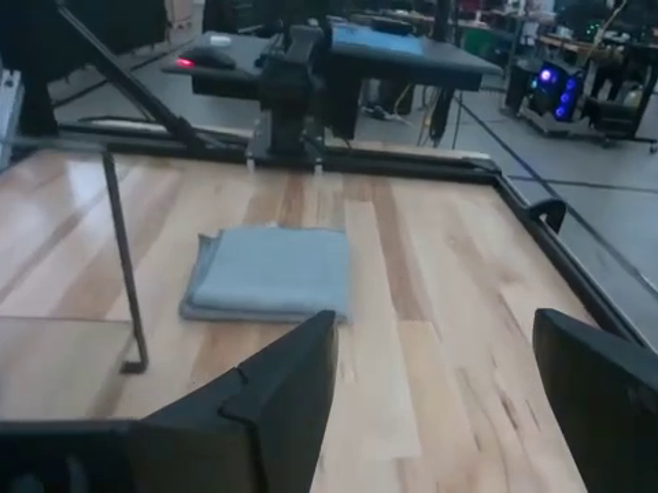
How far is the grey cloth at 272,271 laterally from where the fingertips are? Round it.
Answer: 13 cm to the left
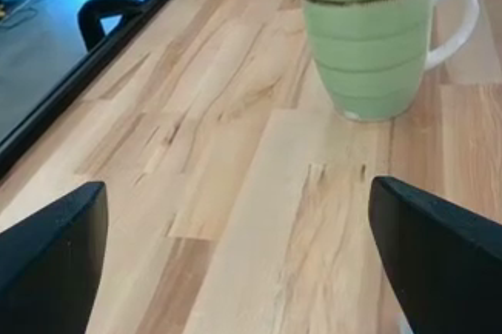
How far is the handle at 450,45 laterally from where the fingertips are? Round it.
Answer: 19 cm to the right
